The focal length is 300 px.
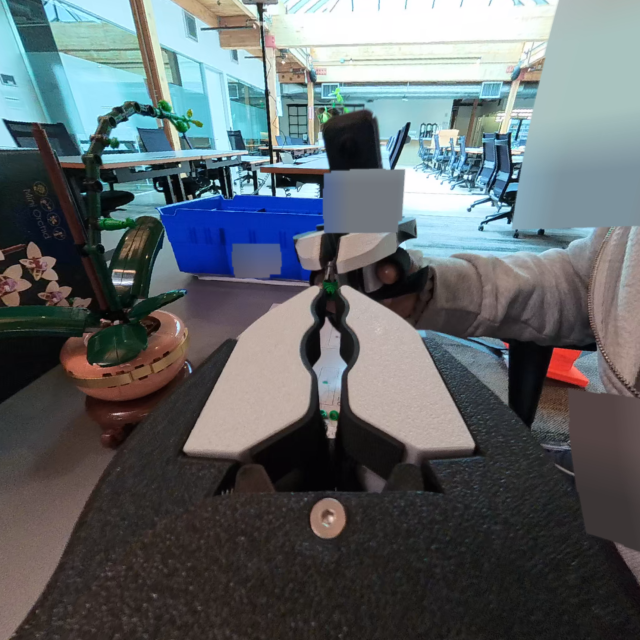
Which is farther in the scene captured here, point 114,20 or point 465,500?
point 114,20

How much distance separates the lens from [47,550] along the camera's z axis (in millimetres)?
173

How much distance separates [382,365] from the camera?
3.34 inches

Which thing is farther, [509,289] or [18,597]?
[509,289]

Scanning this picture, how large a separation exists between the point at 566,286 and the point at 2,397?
20.88 inches

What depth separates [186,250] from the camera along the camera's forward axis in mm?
469

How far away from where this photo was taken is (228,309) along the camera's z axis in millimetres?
410

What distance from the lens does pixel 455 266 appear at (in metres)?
0.292

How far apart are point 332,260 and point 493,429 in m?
0.107

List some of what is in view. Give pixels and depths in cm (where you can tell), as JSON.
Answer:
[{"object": "pink pot", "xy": [125, 362]}, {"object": "blue bin", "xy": [241, 231], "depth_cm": 43.8}, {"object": "grey table", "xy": [222, 300], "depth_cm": 43.4}, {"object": "grey sleeve", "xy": [513, 292], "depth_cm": 29.8}]

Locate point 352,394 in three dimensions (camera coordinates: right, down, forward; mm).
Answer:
(9, 19, 77)

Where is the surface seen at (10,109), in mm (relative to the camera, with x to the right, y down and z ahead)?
(-3651, -2500, 3593)

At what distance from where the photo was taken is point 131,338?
0.193 m

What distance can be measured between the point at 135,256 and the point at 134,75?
6059 mm

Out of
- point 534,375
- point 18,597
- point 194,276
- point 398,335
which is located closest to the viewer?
point 398,335

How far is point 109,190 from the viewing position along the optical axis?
2.618 meters

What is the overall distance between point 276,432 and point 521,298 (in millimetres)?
324

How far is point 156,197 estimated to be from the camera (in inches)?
154.40
